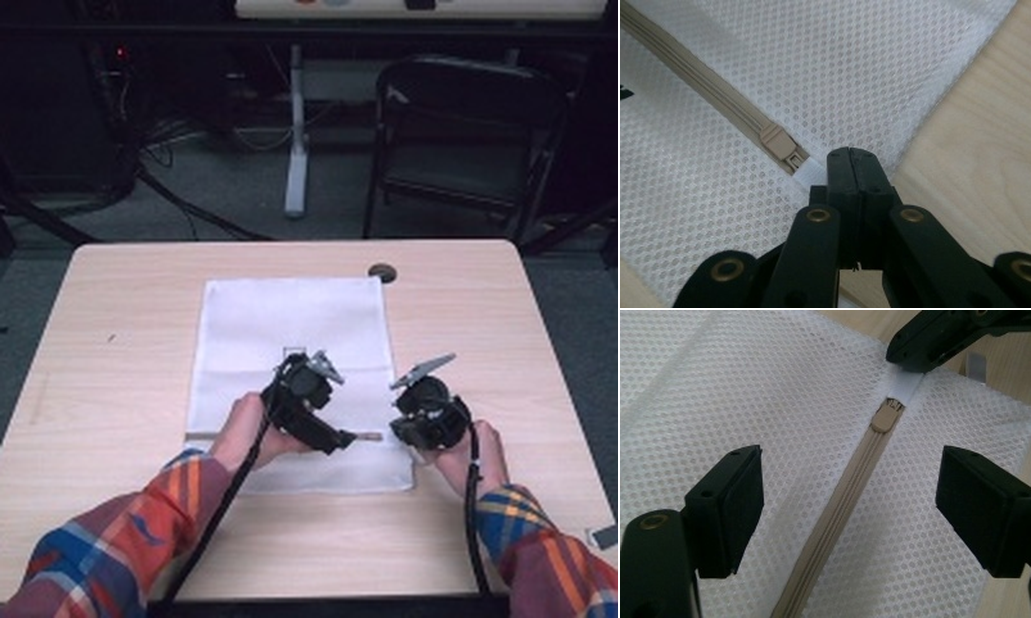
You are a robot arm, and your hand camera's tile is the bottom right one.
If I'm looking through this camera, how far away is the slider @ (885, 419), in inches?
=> Approximately 6.1 inches.
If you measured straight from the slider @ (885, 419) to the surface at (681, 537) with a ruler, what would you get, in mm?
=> Approximately 120 millimetres.
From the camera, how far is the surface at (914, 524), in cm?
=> Approximately 14.0 centimetres.
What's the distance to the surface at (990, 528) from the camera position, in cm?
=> Approximately 7.3 centimetres.
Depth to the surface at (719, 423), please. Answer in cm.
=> Approximately 14.7 centimetres.
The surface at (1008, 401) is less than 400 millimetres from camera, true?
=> Yep.
